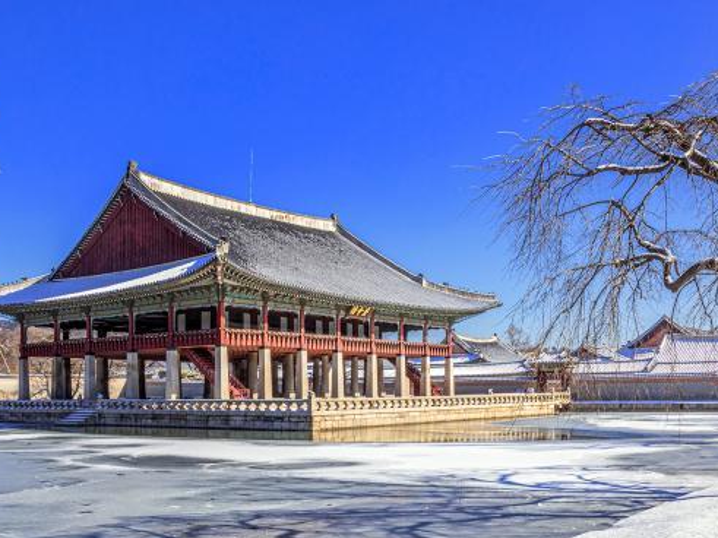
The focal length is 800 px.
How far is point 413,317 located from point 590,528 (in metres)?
34.3

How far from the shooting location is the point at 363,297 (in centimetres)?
3785

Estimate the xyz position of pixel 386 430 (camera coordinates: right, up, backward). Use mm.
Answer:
(1037, -6049, -29745)

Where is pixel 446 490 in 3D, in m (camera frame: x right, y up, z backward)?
(1.23, -3.11, -11.12)

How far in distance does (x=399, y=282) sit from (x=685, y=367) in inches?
716

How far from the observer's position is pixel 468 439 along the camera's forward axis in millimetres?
23384

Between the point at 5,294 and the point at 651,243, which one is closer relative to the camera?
the point at 651,243

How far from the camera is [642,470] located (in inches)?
539

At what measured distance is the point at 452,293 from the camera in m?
46.7

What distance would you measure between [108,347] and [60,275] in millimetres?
7144

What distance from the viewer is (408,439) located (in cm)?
2381

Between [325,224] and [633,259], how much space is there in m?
40.0

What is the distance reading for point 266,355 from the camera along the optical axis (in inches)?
1309

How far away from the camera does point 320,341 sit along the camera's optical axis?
36541 mm

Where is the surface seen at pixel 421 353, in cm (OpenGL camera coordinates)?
(332, -446, -4217)

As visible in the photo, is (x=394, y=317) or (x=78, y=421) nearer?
(x=78, y=421)

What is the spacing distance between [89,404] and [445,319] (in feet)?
63.3

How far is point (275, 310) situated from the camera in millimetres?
35322

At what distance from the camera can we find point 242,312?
35.4m

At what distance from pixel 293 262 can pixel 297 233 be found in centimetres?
595

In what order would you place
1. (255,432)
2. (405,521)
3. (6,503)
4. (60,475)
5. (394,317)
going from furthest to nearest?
(394,317) → (255,432) → (60,475) → (6,503) → (405,521)

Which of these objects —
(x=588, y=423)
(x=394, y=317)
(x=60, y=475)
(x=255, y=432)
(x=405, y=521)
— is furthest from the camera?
(x=394, y=317)

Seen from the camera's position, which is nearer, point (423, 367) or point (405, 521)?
point (405, 521)
